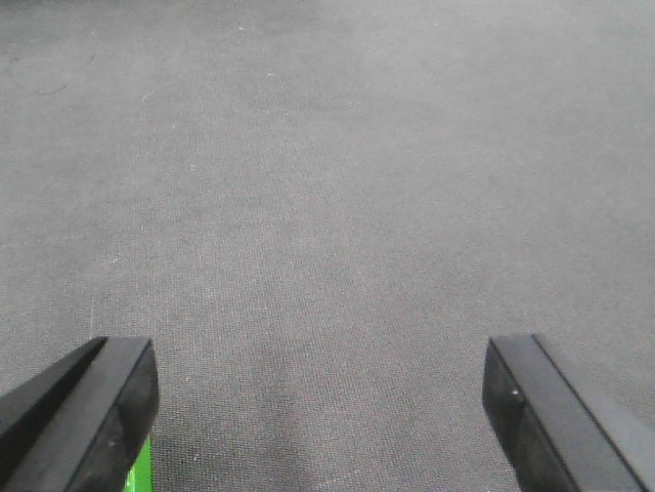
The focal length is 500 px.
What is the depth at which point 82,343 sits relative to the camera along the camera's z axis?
394 millimetres

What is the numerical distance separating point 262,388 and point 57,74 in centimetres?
49.8

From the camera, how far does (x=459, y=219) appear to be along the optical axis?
473 millimetres

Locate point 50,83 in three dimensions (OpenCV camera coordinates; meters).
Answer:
(-0.325, -0.171, 0.625)

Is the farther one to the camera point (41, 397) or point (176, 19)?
point (176, 19)

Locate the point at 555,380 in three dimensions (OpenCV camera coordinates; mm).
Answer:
(42, 28, 91)

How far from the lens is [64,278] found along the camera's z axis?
434 mm

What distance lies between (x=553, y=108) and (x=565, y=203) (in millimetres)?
157

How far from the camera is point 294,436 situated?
0.345 meters

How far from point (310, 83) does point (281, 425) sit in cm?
41.5

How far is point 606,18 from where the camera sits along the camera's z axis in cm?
72.3

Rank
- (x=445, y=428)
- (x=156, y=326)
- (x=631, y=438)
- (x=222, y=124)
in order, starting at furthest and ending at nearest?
1. (x=222, y=124)
2. (x=156, y=326)
3. (x=445, y=428)
4. (x=631, y=438)

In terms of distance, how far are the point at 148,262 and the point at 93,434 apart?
0.376m

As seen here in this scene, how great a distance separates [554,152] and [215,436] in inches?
16.88

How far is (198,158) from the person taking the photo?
0.533 meters

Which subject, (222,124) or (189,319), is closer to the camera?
(189,319)

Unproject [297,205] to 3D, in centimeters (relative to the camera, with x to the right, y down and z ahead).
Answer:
(-1.9, -1.8, 48.6)

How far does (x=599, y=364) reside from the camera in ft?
1.227

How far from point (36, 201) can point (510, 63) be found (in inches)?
22.49

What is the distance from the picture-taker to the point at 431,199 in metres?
0.491

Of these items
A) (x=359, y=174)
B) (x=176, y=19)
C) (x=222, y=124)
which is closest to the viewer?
(x=359, y=174)

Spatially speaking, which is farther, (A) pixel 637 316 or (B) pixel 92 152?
(B) pixel 92 152

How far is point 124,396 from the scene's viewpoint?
0.308ft
